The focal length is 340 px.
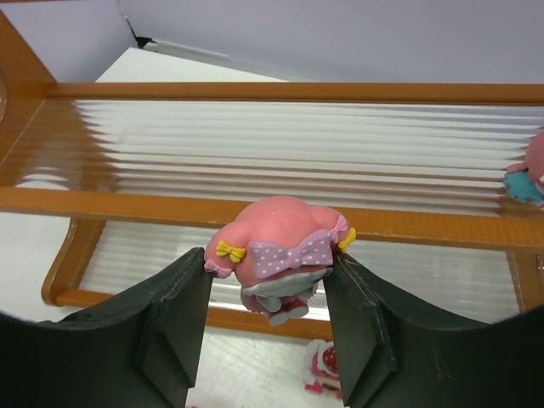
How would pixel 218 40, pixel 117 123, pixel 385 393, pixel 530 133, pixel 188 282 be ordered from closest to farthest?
1. pixel 385 393
2. pixel 188 282
3. pixel 530 133
4. pixel 117 123
5. pixel 218 40

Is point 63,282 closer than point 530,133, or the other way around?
point 530,133

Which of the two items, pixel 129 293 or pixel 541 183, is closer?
pixel 129 293

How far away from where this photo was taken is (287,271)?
0.378 ft

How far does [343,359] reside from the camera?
11.4cm

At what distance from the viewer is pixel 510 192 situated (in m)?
0.216

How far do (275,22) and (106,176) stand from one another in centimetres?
37.9

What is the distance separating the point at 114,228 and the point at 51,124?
15.6 cm

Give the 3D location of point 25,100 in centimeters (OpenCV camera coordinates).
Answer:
(-22.3, -9.3, 30.0)

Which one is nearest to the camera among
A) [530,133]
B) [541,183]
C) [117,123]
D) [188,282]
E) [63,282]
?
[188,282]

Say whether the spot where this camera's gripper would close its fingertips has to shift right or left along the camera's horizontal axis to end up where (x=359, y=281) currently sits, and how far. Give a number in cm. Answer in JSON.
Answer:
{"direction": "right", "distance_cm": 3.0}

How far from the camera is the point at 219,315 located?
328mm

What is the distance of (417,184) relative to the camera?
0.773 feet

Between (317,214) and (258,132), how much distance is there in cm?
16.4

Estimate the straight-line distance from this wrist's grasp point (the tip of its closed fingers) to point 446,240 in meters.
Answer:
0.121

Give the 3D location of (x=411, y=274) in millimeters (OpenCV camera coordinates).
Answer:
(148, 75, 349)

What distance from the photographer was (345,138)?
0.862 ft

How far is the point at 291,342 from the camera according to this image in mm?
326

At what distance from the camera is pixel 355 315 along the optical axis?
0.097 meters

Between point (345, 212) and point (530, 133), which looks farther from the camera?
point (530, 133)

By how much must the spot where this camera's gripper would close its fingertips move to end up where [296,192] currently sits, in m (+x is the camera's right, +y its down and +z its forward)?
(0.021, -0.026, 0.090)

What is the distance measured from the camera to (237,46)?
581 mm

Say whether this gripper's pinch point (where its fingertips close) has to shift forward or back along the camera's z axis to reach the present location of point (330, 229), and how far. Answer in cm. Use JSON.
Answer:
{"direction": "back", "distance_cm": 2.5}

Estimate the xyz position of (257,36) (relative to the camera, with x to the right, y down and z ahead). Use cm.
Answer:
(-2.0, -27.3, 54.5)

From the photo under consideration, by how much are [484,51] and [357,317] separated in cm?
45.1

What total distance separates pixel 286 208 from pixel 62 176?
9.10 inches

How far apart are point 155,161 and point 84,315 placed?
0.687ft
